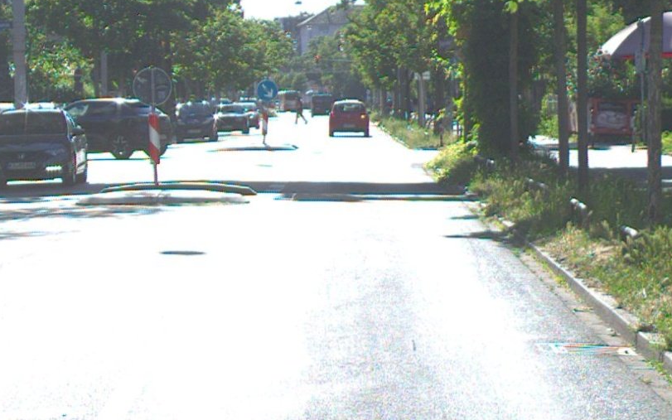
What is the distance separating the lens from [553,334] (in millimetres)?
19517

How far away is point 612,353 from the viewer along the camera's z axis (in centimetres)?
1838

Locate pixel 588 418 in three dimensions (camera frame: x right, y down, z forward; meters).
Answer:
(1.29, 1.06, 14.51)

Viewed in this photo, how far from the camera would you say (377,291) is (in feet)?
76.9

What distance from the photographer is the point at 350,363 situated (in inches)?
674

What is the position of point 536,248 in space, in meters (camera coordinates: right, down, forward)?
(2.13, 0.40, 30.10)

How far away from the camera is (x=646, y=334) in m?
19.6

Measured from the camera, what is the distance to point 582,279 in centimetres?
2496

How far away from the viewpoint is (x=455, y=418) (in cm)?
1438

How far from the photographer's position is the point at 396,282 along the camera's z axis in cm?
2449

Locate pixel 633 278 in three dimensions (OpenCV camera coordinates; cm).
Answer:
(236, 54, 2254)

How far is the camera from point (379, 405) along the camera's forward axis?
48.9 ft
